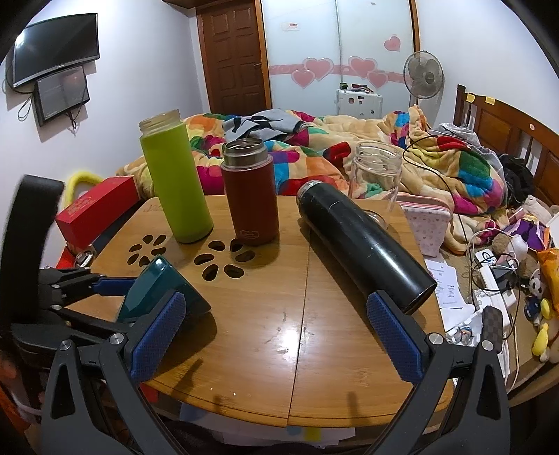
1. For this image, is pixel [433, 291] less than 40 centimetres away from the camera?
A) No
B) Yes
B) Yes
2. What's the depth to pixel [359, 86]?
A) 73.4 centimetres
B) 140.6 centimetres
B) 140.6 centimetres
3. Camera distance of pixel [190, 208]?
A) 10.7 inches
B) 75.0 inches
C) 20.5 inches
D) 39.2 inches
A) 10.7 inches
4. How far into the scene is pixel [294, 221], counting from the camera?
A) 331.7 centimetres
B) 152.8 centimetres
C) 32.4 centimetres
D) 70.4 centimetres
C) 32.4 centimetres
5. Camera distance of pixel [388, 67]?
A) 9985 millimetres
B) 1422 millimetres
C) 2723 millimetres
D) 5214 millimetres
B) 1422 millimetres
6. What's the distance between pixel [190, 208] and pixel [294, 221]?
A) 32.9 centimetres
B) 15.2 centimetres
B) 15.2 centimetres
